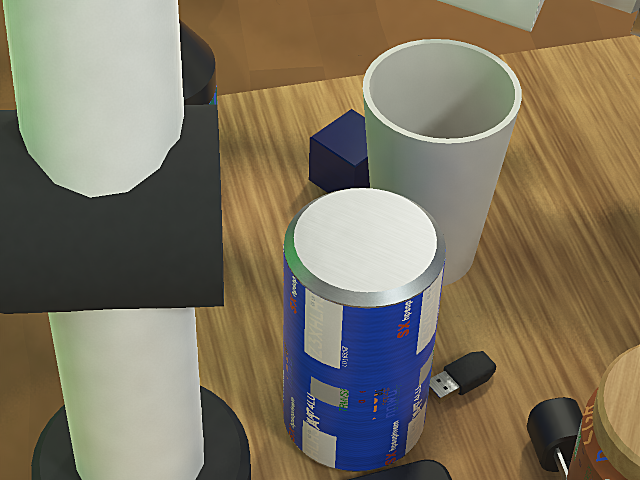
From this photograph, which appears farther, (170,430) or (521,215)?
(521,215)

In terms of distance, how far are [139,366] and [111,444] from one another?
5.0 centimetres

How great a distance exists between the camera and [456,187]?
65.9cm

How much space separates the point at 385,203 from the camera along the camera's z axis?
590 mm

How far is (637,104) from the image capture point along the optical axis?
0.822 meters

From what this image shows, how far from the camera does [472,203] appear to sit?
2.214ft

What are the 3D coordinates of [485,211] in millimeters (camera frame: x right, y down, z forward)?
(81, -14, 694)

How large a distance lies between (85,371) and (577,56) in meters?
0.434

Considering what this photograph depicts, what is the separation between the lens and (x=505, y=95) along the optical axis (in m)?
0.673

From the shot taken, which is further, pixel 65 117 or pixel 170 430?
pixel 170 430

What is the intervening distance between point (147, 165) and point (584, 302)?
322 mm

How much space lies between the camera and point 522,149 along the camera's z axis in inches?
31.24

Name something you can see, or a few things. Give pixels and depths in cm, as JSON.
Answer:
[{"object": "USB stick", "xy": [462, 376], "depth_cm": 67.2}, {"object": "can", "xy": [359, 326], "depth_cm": 56.5}]

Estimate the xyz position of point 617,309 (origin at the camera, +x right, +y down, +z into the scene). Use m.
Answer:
(0.149, 0.035, 0.714)

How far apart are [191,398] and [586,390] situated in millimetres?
214

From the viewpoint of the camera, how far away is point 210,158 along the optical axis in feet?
1.536

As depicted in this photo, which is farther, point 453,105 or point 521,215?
point 521,215

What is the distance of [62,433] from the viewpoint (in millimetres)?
613
